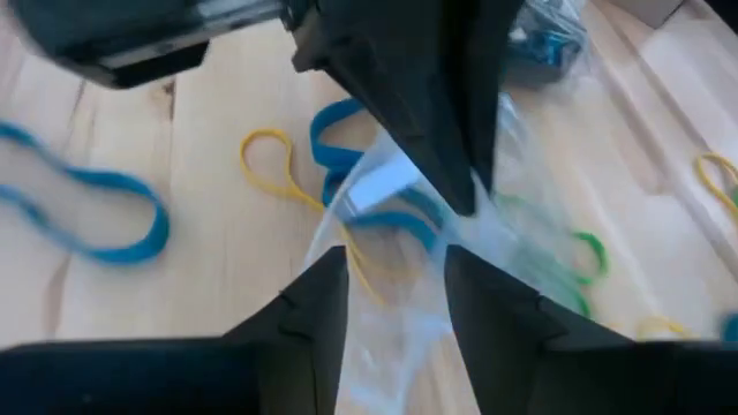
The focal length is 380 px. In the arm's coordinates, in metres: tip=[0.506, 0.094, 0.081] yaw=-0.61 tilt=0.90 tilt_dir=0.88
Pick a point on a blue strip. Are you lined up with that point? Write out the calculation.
Blue strip: pixel (108, 180)
Where the gripper would land if lowered vertically: (369, 334)
Offset right in the image ≈ -0.143 m
Offset up in the image ≈ 0.072 m
Image right, in the arm's axes = (cos(yaw), sin(yaw)) = (cos(-0.61), sin(-0.61)) = (0.820, -0.573)
Image up, in the arm's axes = (-sin(yaw), cos(yaw)) = (0.573, 0.820)
Move = offset right · image right + offset up · image up = -0.143 · (0.820, -0.573) + 0.072 · (0.573, 0.820) = (-0.076, 0.141) m
Target = tip + move = (0.506, 0.094) + (-0.076, 0.141) = (0.430, 0.235) m
Distance to move = √((-0.076)² + 0.141²) = 0.160 m
Lined up (within 0.02 m)? 0.160 ≥ 0.02, so no
